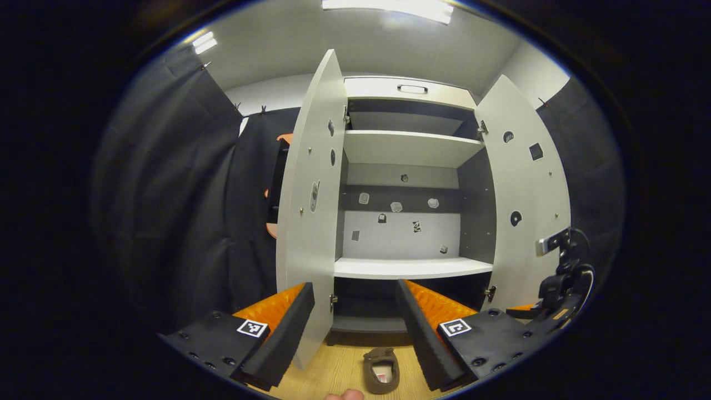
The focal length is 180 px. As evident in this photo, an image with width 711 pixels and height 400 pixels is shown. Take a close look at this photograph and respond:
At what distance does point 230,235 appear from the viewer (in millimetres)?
829

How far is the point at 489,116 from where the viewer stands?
0.395 m

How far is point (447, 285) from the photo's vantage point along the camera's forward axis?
64.5cm

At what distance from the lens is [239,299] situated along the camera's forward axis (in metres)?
0.777

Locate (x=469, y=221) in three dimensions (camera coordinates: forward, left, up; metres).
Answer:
(0.612, -0.464, -0.087)

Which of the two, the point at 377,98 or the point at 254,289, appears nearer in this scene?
the point at 377,98

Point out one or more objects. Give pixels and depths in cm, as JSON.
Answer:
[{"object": "grey shoe cabinet", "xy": [411, 268], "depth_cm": 50.8}]

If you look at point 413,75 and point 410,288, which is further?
point 413,75

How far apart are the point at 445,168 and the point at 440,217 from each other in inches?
10.36

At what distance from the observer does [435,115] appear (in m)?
0.595

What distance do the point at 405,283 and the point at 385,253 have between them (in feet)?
1.999

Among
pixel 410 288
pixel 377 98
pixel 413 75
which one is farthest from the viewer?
pixel 413 75

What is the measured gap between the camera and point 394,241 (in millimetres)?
726

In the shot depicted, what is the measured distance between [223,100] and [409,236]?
1.439m

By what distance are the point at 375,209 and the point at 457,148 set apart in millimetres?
440

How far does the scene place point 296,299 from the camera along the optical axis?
0.382 ft

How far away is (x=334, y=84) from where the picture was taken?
368 millimetres

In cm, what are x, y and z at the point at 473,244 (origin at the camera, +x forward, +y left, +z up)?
(56.1, -45.9, -18.0)
